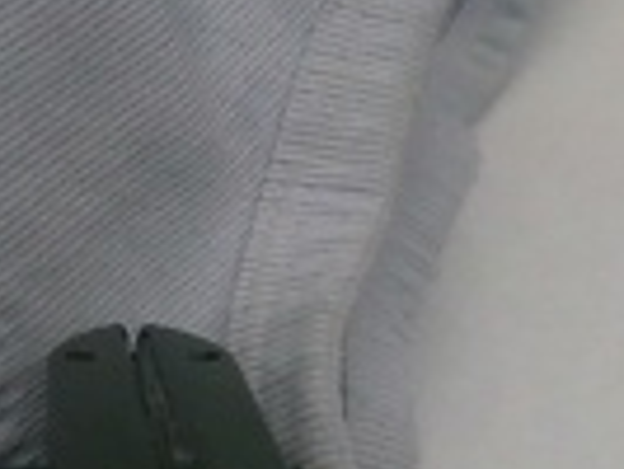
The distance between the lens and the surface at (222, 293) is 11.7 centimetres.
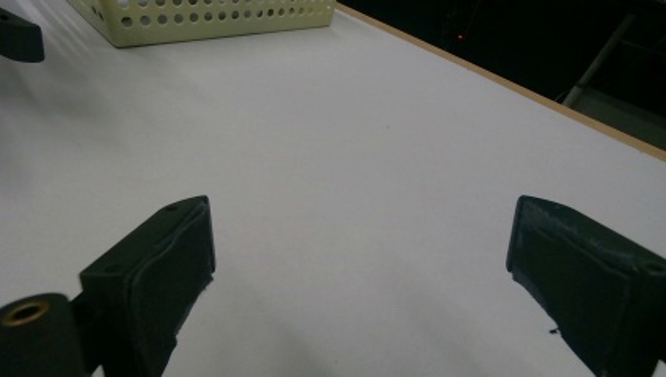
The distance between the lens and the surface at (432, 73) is 39.9 centimetres.
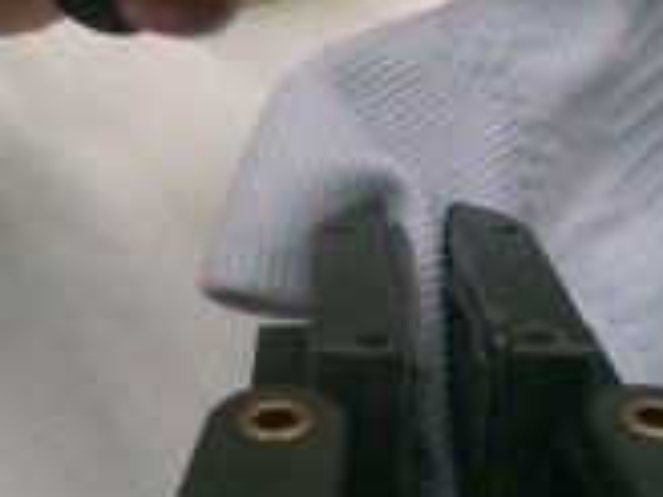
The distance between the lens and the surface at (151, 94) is 29.2 centimetres.
